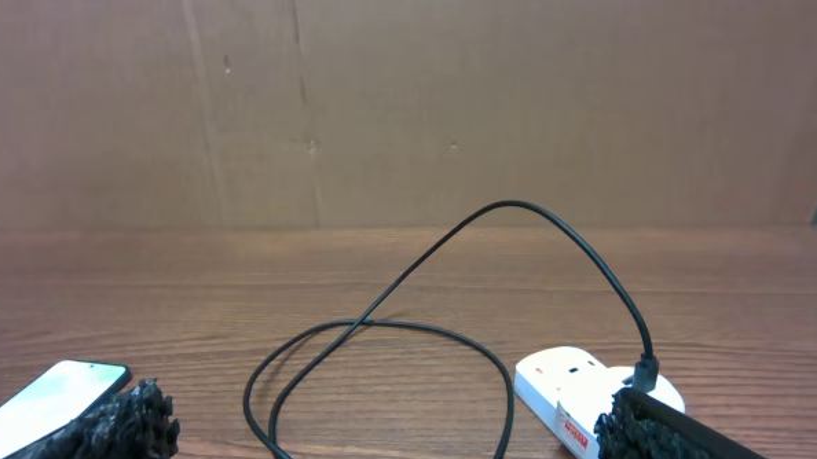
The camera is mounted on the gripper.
From the tips of the fingers, how far is it to the white adapter? Tell me briefly. Close to 21.3 cm.
How far are the fingers' ends from the phone? Tell me briefly. 38.1 cm from the fingertips.
